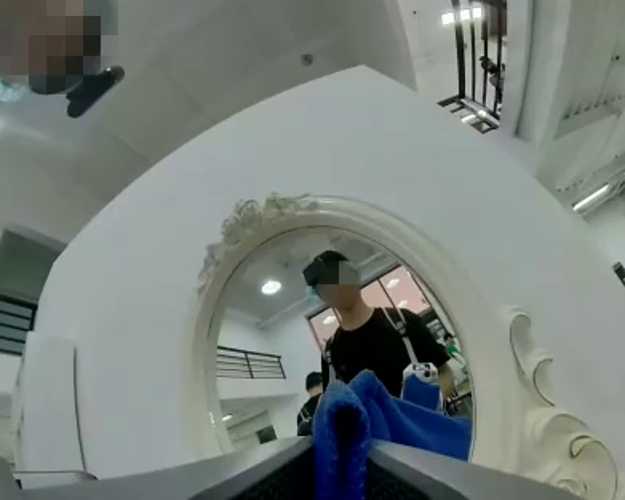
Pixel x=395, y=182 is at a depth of 43.9 centimeters.
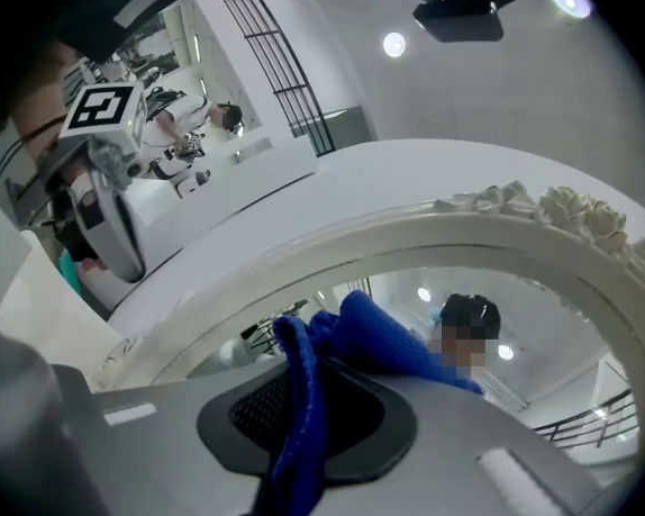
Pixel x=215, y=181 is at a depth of 85.7 centimeters.
